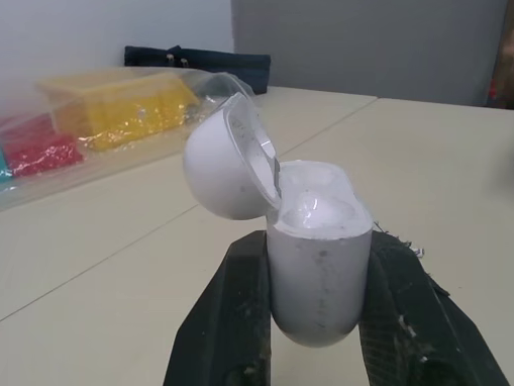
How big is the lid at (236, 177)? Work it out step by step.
Actual span ~ 2.2 cm
Edges: (208, 118), (255, 217)
Span in the image = sqrt((255 - 208)**2 + (217 - 118)**2) = 110 px
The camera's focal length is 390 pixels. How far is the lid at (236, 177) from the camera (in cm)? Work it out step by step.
Depth = focal length * actual span / span in the image = 390 * 2.2 / 110 = 7.8 cm
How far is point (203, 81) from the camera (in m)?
0.57
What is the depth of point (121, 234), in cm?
31.5
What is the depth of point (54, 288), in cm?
25.9
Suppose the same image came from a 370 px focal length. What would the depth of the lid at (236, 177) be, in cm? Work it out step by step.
Depth = focal length * actual span / span in the image = 370 * 2.2 / 110 = 7.4 cm
